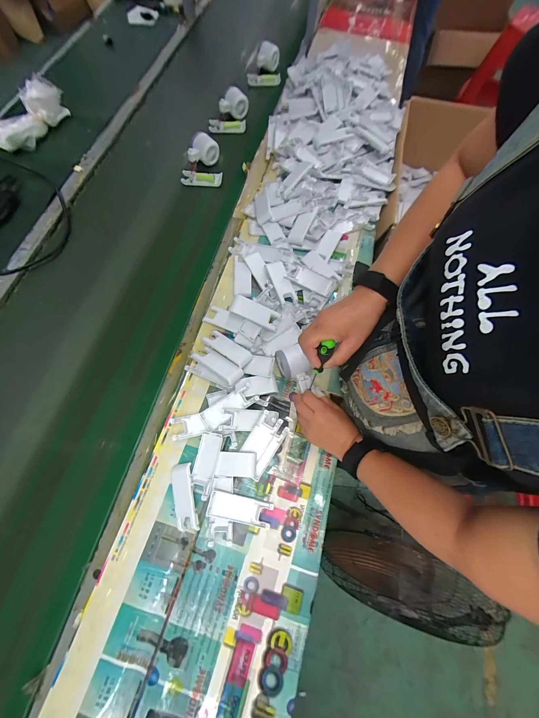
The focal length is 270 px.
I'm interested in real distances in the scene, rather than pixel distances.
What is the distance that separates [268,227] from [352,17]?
1151 millimetres

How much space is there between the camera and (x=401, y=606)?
742mm

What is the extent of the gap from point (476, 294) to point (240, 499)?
43.2 centimetres

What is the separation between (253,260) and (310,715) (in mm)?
1439

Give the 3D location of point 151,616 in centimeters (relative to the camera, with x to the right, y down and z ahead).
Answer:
(-18.0, 39.3, 40.8)

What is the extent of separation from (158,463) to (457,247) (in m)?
0.509

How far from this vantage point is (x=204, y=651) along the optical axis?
0.395 metres

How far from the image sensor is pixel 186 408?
0.505 meters

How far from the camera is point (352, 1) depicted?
1.078 metres

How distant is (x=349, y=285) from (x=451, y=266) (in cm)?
41.2

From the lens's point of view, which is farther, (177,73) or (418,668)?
(418,668)

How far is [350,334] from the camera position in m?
0.347

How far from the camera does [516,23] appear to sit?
159.8 centimetres

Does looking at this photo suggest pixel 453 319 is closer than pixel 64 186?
Yes

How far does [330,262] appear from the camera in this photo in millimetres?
601

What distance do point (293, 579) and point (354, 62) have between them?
4.522 feet

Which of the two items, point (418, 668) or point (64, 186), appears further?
point (418, 668)

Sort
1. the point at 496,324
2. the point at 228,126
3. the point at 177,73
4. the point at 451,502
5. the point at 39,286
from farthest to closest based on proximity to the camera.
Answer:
the point at 177,73, the point at 228,126, the point at 39,286, the point at 451,502, the point at 496,324

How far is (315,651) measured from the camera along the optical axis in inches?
37.80

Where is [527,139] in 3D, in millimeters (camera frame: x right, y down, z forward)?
(177, -150, 183)

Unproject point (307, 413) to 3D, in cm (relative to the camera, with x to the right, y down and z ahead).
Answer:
(6.1, 8.8, 43.1)

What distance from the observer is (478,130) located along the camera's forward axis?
0.289m

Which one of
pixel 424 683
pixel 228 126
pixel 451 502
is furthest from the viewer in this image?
pixel 424 683
